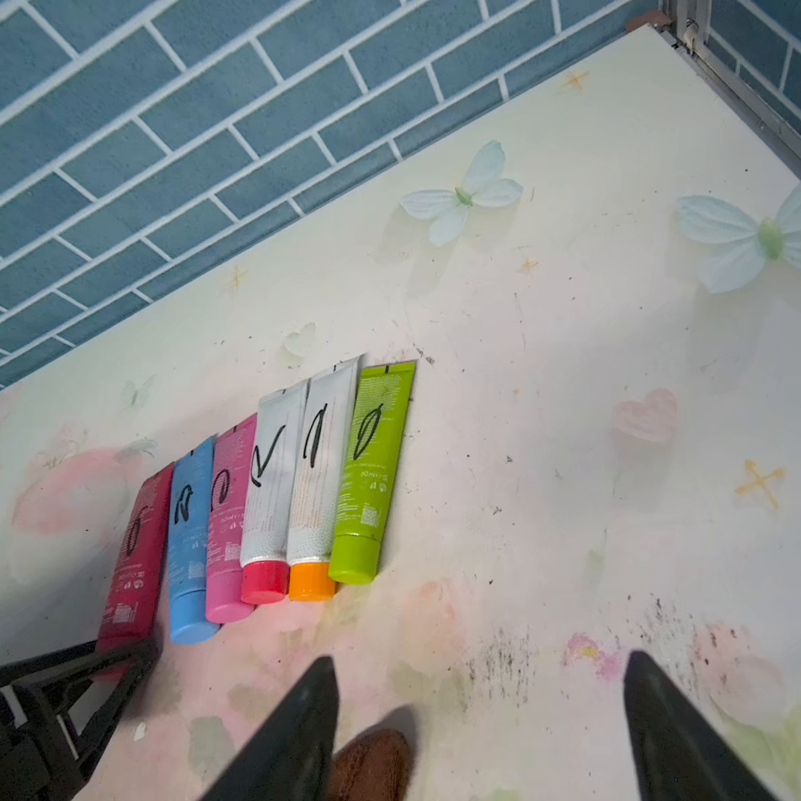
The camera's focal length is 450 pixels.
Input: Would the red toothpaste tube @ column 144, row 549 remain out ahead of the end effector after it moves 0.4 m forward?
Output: No
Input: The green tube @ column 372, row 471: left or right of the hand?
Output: Left
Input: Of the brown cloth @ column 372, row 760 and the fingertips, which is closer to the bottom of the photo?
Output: The brown cloth @ column 372, row 760
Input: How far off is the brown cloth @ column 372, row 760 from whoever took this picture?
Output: About 0.247 m
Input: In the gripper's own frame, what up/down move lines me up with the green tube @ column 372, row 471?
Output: 0.082 m down
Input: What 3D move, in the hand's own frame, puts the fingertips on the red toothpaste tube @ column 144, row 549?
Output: 0.253 m left, 0.159 m down and 0.205 m forward
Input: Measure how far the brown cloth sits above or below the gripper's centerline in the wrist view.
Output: 0.183 m down
